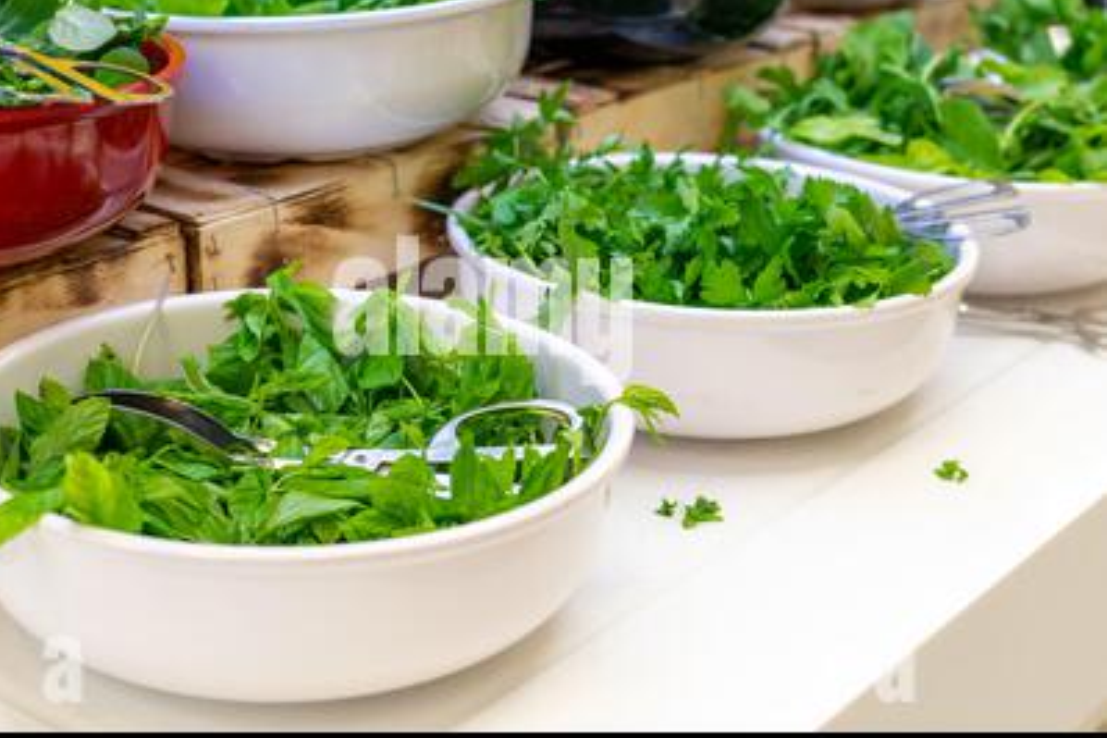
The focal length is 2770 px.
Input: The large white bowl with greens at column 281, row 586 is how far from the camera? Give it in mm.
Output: 1167
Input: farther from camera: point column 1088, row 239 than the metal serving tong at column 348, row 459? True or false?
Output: True
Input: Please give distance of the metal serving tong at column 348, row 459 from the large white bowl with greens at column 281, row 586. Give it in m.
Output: 0.138
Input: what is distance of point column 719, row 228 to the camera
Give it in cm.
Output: 150.8
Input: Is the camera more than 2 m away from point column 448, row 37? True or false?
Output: False
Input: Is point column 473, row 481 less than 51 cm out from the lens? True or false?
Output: False
